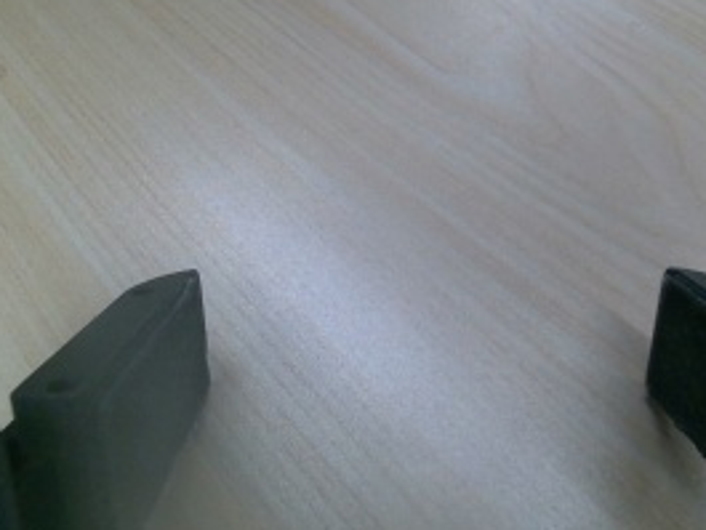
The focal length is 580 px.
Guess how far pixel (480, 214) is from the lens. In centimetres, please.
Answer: 11.8 cm
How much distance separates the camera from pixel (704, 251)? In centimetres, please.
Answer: 11.2 cm
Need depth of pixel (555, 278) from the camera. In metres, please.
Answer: 0.111 m
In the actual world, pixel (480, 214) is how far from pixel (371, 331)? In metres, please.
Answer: 0.034 m
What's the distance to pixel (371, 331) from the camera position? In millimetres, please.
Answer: 106 mm
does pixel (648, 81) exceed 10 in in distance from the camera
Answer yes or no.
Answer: no
